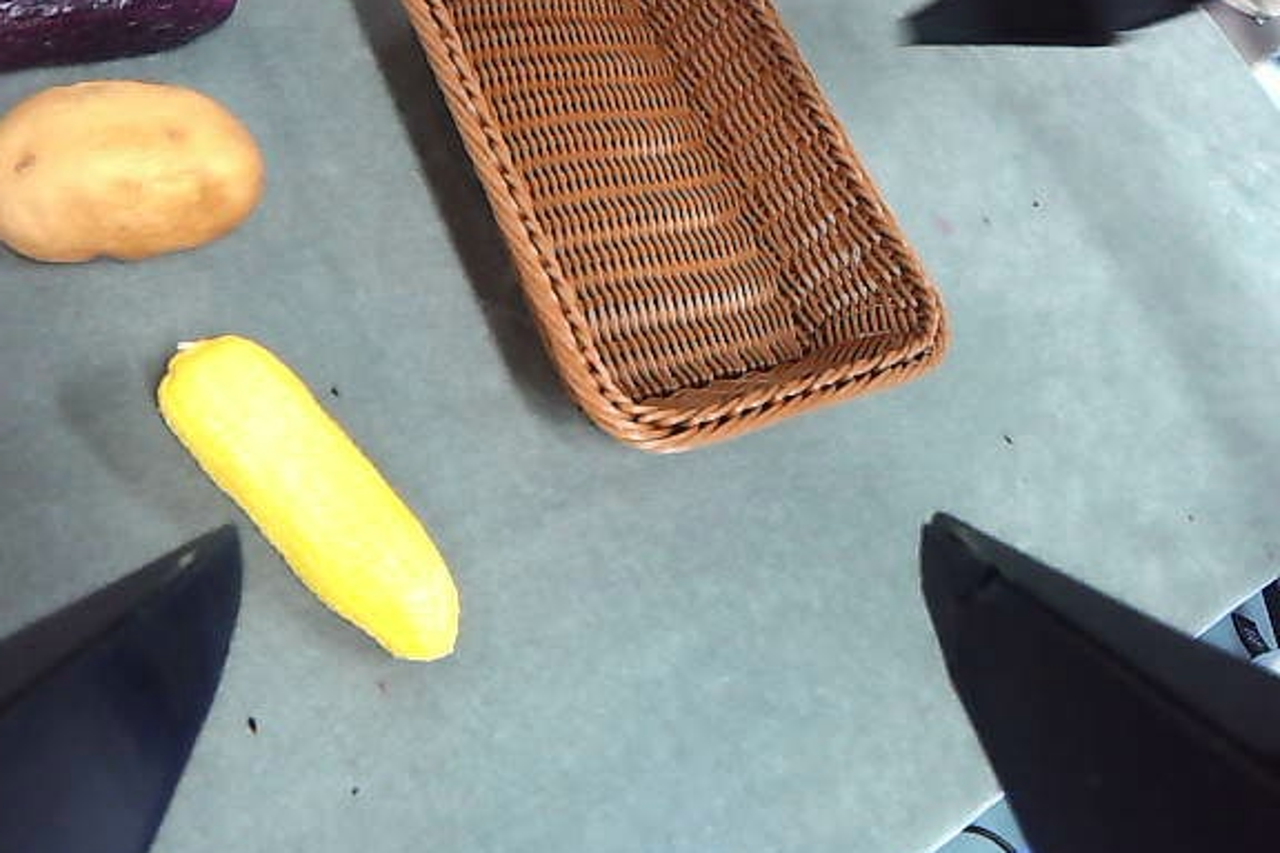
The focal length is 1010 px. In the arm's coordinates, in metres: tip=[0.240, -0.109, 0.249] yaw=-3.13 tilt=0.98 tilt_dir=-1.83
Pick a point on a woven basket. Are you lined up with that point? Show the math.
Woven basket: at (747, 420)
Going straight down, the gripper lands at: (308, 816)
Offset right in the image ~ 0.135 m
Offset up in the image ~ 0.134 m
Image right, in the arm's axes = (cos(yaw), sin(yaw)) = (cos(-3.13), sin(-3.13)) = (-1.000, -0.012)
Image up, in the arm's axes = (-sin(yaw), cos(yaw)) = (0.012, -1.000)
Move = offset right * image right + offset up * image up = 0.135 * (-1.000, -0.012) + 0.134 * (0.012, -1.000) = (-0.133, -0.136) m
Target = tip + move = (0.240, -0.109) + (-0.133, -0.136) = (0.107, -0.245) m
Distance to move = sqrt((-0.133)**2 + (-0.136)**2) = 0.190 m
Lined up (within 0.02 m)? 0.190 >= 0.02, so no
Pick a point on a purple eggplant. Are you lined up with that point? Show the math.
Purple eggplant: at (47, 1)
Going straight down, the gripper lands at: (308, 816)
Offset right in the image ~ -0.143 m
Offset up in the image ~ 0.271 m
Image right, in the arm's axes = (cos(yaw), sin(yaw)) = (cos(-3.13), sin(-3.13)) = (-1.000, -0.012)
Image up, in the arm's axes = (-sin(yaw), cos(yaw)) = (0.012, -1.000)
Move = offset right * image right + offset up * image up = -0.143 * (-1.000, -0.012) + 0.271 * (0.012, -1.000) = (0.146, -0.269) m
Target = tip + move = (0.240, -0.109) + (0.146, -0.269) = (0.386, -0.378) m
Distance to move = sqrt(0.146**2 + (-0.269)**2) = 0.306 m
Lined up (within 0.02 m)? 0.306 >= 0.02, so no
